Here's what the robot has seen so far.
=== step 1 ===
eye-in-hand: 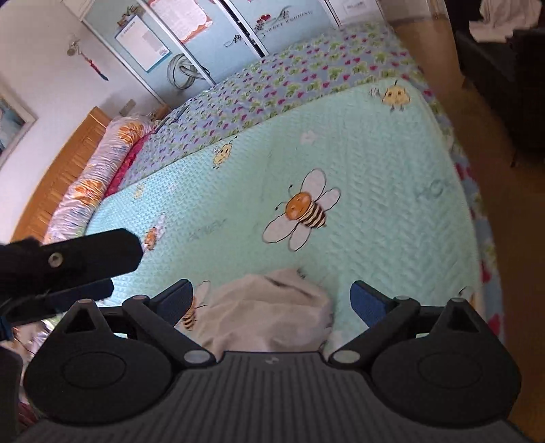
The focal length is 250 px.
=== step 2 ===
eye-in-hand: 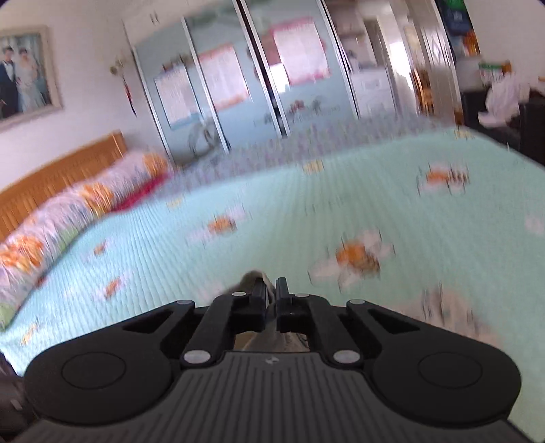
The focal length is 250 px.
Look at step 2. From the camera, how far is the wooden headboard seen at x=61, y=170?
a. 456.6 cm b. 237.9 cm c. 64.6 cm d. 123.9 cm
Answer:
d. 123.9 cm
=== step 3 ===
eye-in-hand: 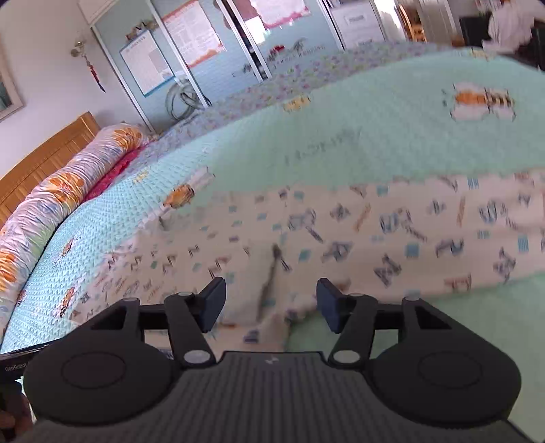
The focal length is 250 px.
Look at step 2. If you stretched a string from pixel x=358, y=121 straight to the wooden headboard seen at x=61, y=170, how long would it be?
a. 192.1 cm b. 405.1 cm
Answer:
a. 192.1 cm
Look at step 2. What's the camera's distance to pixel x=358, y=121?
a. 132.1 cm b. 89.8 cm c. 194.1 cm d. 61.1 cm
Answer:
a. 132.1 cm
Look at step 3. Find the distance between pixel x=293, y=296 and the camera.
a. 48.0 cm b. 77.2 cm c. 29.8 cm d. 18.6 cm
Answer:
d. 18.6 cm
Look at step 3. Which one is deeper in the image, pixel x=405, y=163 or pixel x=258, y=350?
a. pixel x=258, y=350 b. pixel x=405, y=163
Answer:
b. pixel x=405, y=163
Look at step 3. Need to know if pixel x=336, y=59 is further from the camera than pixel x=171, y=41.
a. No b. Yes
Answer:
a. No
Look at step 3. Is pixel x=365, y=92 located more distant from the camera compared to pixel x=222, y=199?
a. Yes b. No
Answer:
a. Yes
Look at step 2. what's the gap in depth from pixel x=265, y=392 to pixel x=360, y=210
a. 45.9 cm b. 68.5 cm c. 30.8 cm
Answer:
a. 45.9 cm
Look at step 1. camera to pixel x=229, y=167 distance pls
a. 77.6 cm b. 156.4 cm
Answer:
a. 77.6 cm
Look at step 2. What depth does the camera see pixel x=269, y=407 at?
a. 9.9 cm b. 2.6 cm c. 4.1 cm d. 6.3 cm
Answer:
c. 4.1 cm
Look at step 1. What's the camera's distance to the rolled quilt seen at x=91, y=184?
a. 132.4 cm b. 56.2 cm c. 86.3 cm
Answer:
a. 132.4 cm
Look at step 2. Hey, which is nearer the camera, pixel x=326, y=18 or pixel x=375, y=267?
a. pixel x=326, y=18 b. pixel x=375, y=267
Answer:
b. pixel x=375, y=267
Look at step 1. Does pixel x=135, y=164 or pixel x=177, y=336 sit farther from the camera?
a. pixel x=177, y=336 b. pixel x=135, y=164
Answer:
b. pixel x=135, y=164
